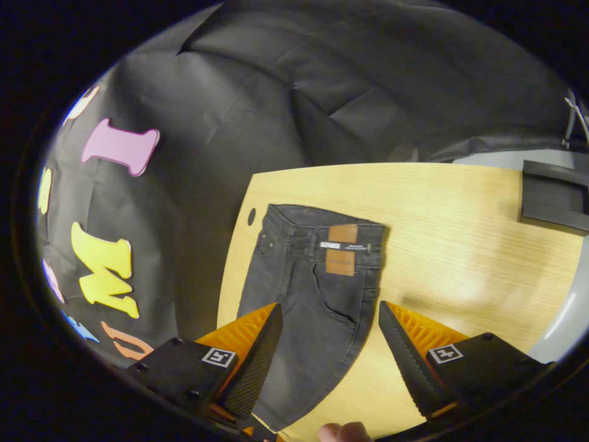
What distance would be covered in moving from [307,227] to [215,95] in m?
0.590

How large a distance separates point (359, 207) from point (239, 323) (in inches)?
7.73

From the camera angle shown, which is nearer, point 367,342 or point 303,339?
point 367,342

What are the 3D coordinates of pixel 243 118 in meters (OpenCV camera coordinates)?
(-0.181, -0.373, 0.549)

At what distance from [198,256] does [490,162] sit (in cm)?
126.9

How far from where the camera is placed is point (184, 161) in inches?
20.38

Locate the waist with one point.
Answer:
(327, 224)

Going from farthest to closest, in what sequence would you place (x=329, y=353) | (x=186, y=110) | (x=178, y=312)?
(x=178, y=312) → (x=186, y=110) → (x=329, y=353)

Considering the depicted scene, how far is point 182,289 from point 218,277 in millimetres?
149

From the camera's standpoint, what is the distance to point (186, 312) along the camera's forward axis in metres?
0.578

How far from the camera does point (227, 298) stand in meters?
0.579

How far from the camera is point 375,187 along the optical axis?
222mm

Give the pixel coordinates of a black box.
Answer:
[554,196]

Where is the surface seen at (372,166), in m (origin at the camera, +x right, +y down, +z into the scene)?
(0.101, -0.083, 0.236)

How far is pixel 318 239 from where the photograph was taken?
24.1 centimetres

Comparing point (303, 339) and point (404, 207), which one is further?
point (303, 339)

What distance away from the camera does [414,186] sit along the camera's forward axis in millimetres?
177

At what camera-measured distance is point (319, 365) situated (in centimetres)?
19.0

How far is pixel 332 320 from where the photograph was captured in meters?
0.196

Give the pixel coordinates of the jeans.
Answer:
[309, 295]
